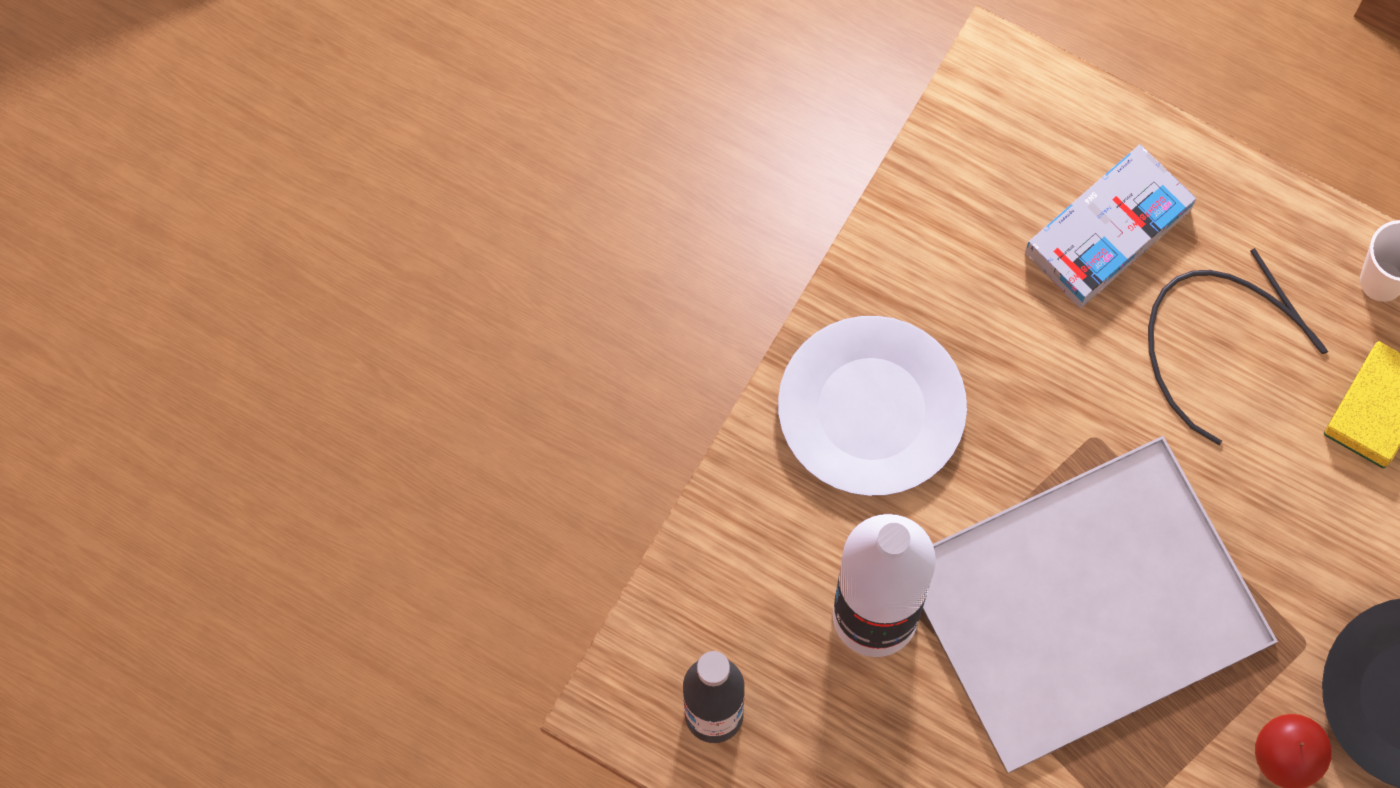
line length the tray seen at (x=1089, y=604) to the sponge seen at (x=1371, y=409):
0.36 metres
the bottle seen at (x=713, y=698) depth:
2.51 metres
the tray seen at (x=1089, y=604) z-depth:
2.71 metres
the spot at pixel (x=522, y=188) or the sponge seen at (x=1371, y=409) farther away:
the spot at pixel (x=522, y=188)
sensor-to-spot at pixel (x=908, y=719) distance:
2.68 metres
